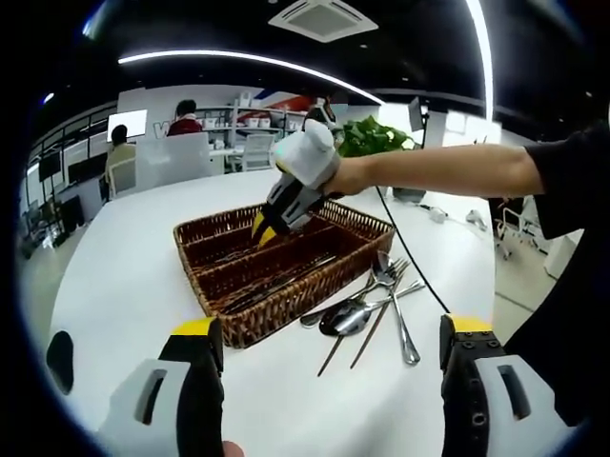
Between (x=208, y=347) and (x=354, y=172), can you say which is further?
(x=354, y=172)

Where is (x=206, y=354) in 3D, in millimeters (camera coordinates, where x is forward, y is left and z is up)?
(65, 51, -53)

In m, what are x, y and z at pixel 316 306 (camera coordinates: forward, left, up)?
(0.250, 0.008, -0.094)

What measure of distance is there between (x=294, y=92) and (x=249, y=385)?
15.957 ft

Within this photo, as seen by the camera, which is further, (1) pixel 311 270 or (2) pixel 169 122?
(2) pixel 169 122

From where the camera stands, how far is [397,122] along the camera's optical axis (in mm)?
4140

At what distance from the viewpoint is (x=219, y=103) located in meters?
3.004

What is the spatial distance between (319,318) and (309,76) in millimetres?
4738

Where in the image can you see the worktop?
(124, 286)

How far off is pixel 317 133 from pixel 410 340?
0.869 ft

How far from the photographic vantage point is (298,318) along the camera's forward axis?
22.8 centimetres

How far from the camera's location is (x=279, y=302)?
19.3cm

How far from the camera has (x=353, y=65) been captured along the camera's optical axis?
2.753 metres

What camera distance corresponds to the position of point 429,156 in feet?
0.787

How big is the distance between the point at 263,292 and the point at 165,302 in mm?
148

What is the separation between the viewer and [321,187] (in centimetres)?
27.5

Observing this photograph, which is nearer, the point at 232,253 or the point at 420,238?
the point at 232,253

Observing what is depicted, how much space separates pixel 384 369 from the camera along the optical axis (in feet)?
0.555

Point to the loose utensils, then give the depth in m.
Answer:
(367,308), 0.239 m
